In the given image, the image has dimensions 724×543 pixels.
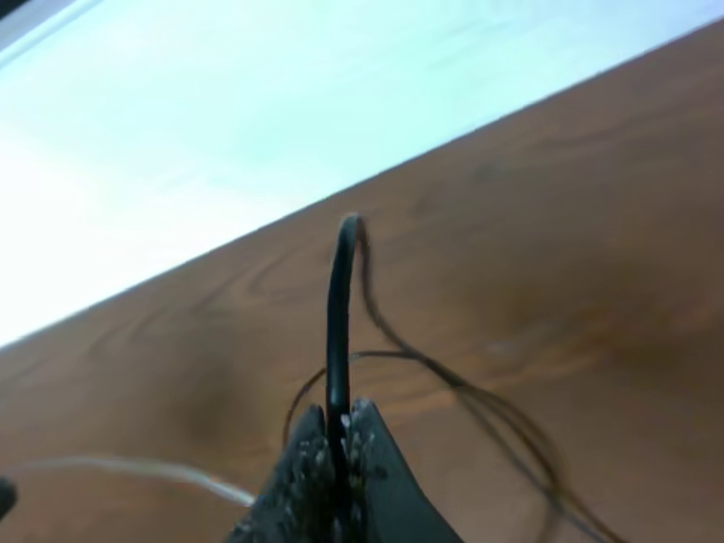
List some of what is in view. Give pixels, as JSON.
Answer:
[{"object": "black cable", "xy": [341, 308]}]

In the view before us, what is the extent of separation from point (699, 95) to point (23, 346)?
1025 millimetres

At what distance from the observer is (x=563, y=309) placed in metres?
0.485

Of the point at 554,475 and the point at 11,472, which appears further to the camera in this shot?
the point at 11,472

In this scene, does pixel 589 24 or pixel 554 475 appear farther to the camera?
pixel 589 24

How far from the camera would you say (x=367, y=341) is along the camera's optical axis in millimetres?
546

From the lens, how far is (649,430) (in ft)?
1.332

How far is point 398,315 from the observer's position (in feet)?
1.804

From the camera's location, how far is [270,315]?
0.619 m

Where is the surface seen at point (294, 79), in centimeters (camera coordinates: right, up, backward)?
(-7.9, 22.5, -56.6)

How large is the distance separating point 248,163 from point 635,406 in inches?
19.96

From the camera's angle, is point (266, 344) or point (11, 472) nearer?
point (266, 344)

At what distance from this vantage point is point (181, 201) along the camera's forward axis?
2.201ft

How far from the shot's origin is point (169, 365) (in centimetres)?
63.7

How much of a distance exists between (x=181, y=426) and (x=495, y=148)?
519 mm

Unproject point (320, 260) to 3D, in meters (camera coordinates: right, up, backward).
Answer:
(-0.055, 0.015, -0.640)

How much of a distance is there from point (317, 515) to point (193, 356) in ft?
2.020

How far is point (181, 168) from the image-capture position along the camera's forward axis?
0.629 meters
